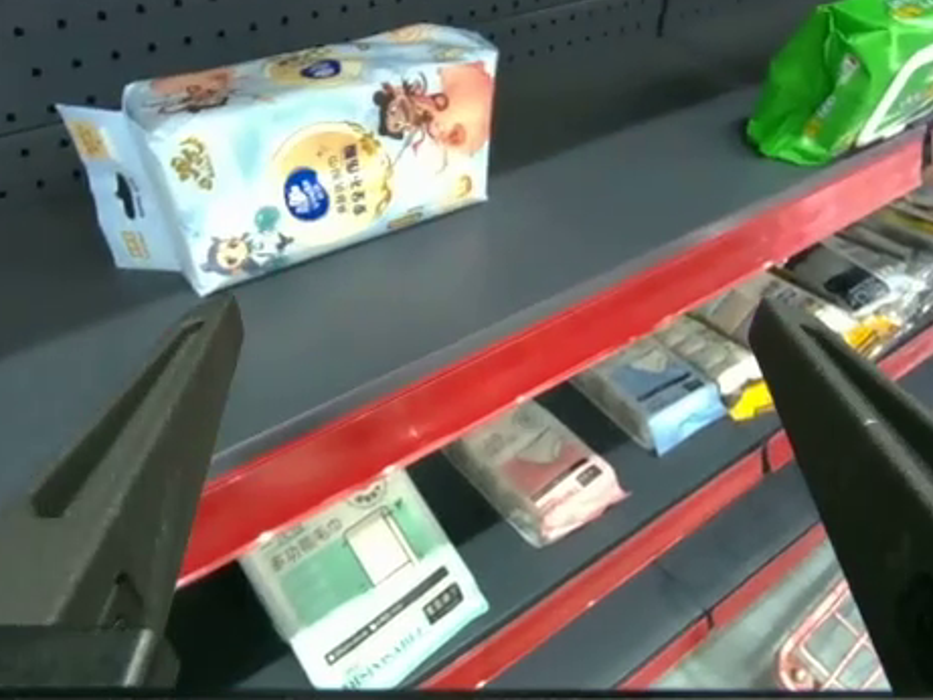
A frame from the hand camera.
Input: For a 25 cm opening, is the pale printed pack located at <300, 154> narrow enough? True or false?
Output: true
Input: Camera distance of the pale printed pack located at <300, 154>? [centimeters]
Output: 38.4 cm
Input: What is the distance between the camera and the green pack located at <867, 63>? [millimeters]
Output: 450 mm
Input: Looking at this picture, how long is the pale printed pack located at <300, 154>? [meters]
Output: 0.259 m
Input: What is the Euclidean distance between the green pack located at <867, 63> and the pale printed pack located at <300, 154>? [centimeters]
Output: 38.5 cm
